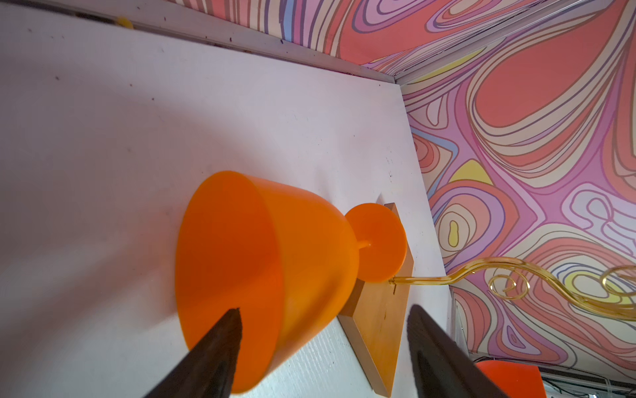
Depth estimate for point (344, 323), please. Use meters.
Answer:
About 0.228m.
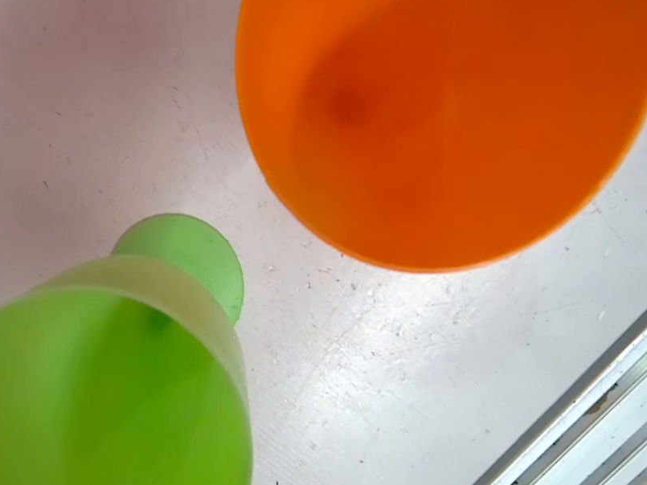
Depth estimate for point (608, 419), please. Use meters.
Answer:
About 0.328m.
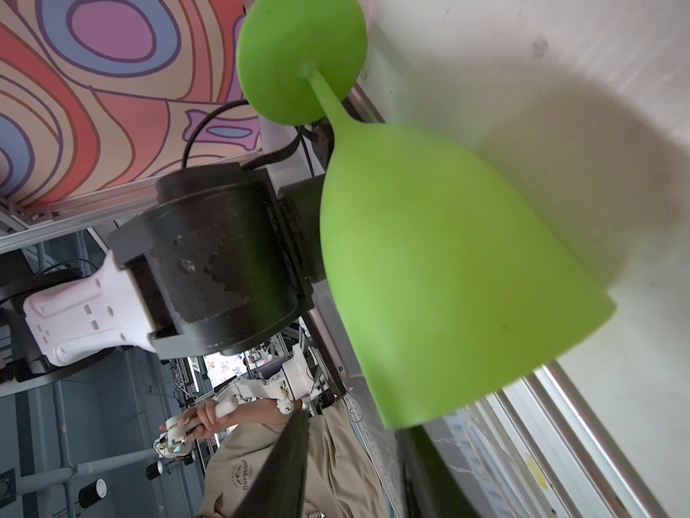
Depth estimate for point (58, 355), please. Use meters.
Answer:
About 0.246m.
